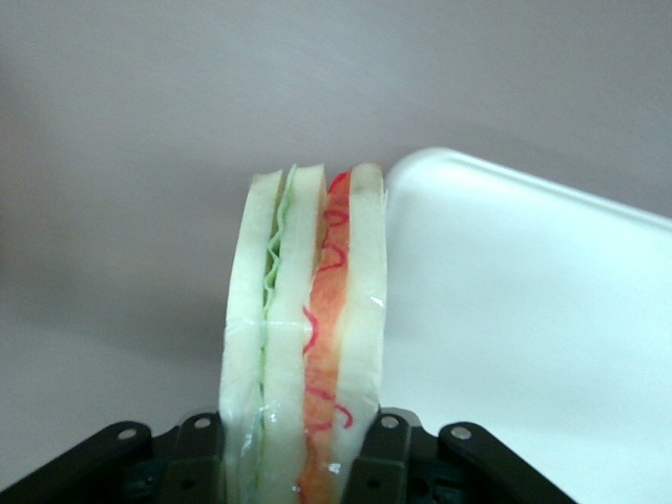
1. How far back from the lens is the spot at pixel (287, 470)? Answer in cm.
10.8 cm
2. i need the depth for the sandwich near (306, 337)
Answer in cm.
11.7 cm
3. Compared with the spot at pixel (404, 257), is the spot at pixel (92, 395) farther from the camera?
yes
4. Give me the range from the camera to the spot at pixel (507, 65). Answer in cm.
23.5 cm
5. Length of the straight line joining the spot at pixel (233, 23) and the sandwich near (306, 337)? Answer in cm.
19.8 cm
